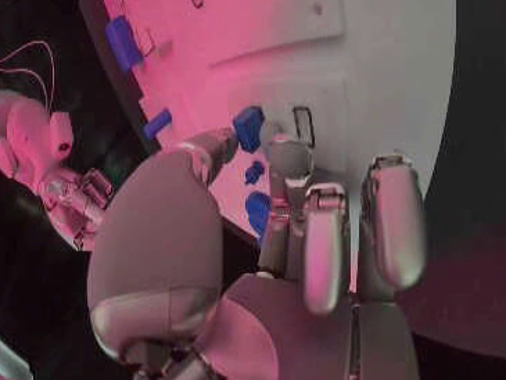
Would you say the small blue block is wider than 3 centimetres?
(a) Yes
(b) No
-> b
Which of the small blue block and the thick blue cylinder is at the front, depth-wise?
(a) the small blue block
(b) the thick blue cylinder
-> a
